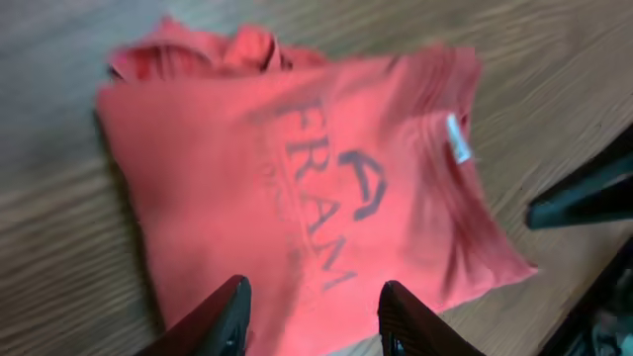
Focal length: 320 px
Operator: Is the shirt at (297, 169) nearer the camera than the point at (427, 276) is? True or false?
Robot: True.
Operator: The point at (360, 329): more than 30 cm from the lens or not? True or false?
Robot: False.
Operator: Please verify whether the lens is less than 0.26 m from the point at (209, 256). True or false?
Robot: True.
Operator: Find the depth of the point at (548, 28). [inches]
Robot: I'd say 12.9 in.
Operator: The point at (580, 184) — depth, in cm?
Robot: Approximately 13.2 cm.
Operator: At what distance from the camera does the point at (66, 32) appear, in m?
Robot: Its depth is about 0.144 m.
